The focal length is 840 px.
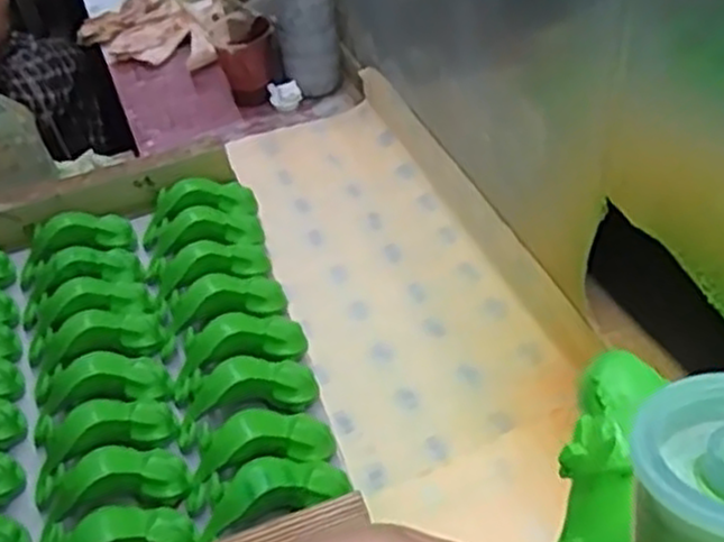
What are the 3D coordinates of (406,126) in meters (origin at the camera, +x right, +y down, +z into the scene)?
(0.042, -0.135, 0.785)

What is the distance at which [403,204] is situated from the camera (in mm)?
735

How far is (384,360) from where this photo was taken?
0.616m

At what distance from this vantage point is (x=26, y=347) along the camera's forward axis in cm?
65.9

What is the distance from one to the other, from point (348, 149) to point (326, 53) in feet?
0.350

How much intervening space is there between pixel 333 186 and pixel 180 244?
15.8cm

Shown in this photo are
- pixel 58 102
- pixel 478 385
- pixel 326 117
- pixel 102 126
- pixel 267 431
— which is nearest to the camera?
pixel 267 431

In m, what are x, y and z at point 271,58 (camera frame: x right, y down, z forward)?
(-0.091, -0.212, 0.845)

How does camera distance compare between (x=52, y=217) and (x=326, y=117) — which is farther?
(x=326, y=117)

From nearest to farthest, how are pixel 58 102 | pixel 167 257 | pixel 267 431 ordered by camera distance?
pixel 267 431 < pixel 167 257 < pixel 58 102

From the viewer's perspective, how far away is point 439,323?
640 millimetres

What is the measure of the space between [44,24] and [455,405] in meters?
1.526

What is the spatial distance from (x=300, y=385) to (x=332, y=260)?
0.157m

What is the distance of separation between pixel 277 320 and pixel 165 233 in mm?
157

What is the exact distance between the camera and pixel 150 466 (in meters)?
0.522

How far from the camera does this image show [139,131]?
85.5 cm

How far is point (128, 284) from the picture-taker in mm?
649

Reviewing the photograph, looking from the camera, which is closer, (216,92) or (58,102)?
(216,92)

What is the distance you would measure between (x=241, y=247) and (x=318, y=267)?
67 millimetres

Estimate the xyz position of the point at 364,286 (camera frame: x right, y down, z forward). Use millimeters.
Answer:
(2, 13, 671)

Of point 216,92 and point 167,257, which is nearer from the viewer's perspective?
point 167,257

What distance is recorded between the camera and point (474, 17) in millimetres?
733

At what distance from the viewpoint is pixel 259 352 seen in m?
0.587
